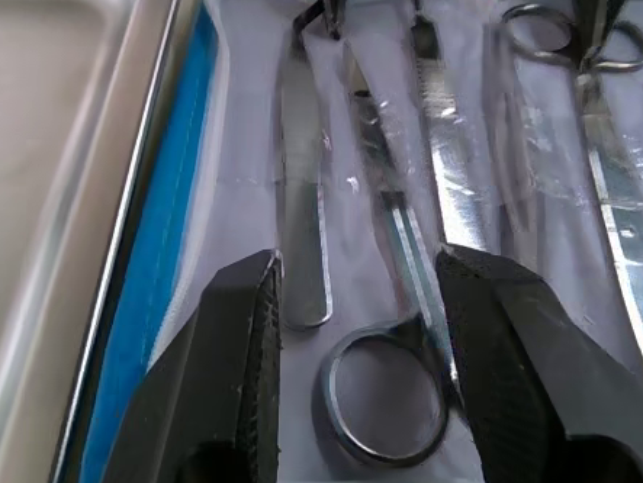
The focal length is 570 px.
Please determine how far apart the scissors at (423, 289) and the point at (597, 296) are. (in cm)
4.0 centimetres
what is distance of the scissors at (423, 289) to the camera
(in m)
0.125 metres
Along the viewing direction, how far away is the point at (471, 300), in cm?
8.5 centimetres
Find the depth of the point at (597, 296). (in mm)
130 millimetres
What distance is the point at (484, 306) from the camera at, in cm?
7.9 centimetres
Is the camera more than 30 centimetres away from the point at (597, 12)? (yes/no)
no
